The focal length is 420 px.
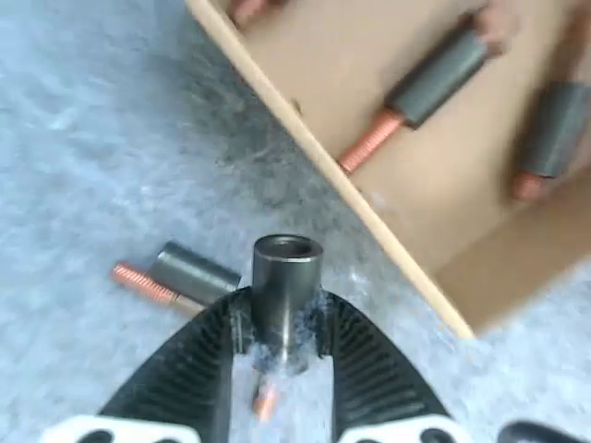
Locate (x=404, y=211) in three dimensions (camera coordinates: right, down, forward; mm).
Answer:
(41, -4, 173)

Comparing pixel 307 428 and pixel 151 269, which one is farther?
pixel 307 428

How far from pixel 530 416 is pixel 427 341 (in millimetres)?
70

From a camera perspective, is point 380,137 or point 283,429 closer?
point 380,137

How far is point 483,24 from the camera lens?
0.139m

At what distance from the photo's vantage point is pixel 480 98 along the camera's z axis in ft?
0.527

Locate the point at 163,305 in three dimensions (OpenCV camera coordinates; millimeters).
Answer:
(-64, 37, 186)

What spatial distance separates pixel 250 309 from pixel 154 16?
11.2 cm

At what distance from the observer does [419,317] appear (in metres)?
0.191

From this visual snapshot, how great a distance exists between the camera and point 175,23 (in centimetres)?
15.2

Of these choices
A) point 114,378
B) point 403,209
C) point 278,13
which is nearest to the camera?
point 278,13

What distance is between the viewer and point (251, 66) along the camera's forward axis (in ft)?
0.361

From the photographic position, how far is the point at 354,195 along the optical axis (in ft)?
0.398

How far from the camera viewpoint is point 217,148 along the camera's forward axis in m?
0.167

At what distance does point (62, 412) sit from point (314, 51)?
0.661 ft

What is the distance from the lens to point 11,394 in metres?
0.197
